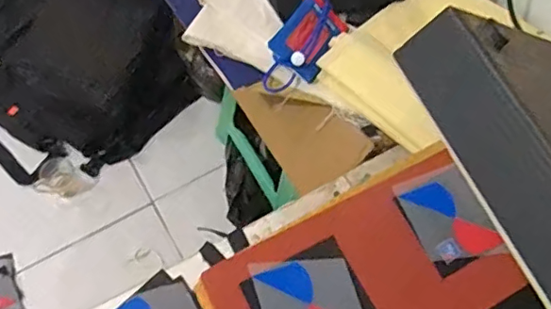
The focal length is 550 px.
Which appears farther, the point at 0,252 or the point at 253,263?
the point at 0,252

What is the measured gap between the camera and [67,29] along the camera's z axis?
140.2cm

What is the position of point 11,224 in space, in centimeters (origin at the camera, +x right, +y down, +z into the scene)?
(-59.6, 15.9, 127.3)

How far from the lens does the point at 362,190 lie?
553mm

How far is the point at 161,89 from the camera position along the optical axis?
138.7 cm

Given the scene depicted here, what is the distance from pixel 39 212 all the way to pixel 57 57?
389 mm

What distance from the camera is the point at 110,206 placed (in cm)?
130.6

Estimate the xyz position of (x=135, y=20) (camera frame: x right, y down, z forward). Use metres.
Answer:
(-0.360, -0.346, 1.423)

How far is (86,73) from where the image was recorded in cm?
140.1

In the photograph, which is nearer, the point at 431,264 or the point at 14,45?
the point at 431,264

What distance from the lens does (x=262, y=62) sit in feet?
2.392

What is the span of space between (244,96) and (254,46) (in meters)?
0.070

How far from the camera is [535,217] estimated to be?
0.757 feet

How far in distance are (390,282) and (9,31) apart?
49.55 inches

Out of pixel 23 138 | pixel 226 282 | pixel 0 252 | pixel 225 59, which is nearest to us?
pixel 226 282

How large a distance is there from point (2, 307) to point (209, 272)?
886 millimetres

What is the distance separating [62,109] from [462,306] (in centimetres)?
115.6

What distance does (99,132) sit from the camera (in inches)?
54.08

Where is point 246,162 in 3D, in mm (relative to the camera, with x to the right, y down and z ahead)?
(-65, 18, 1256)

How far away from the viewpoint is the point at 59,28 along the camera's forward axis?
4.583 feet

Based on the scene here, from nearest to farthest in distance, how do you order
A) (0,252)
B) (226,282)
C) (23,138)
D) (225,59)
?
1. (226,282)
2. (225,59)
3. (0,252)
4. (23,138)

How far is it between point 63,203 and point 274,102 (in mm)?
754
